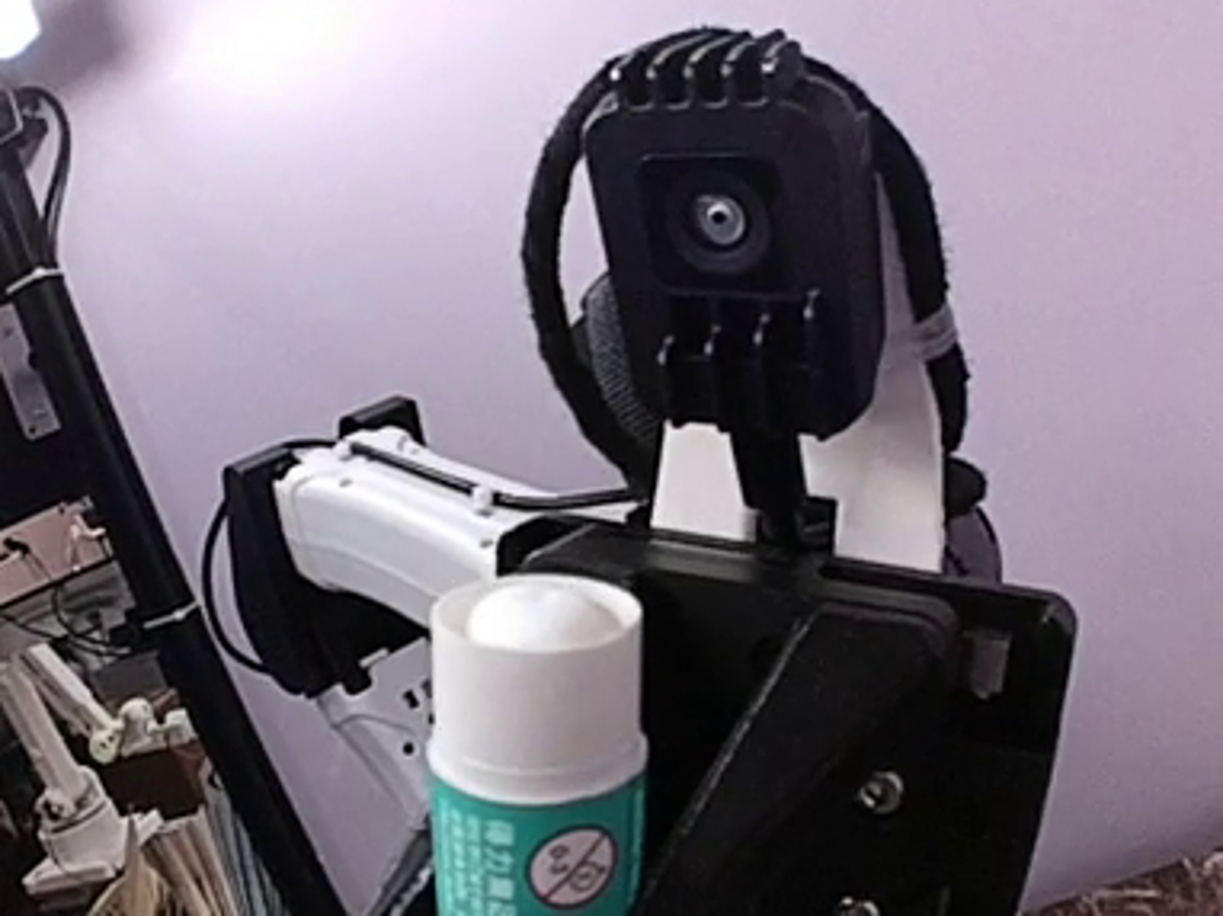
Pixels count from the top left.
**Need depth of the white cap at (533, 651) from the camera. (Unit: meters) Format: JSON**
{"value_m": 0.104}

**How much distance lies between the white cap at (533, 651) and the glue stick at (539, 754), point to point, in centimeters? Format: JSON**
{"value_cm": 1.1}

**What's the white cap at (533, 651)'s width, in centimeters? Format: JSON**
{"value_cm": 2.1}

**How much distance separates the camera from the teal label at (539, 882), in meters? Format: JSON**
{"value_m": 0.110}

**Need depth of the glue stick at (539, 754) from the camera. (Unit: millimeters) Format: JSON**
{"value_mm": 106}

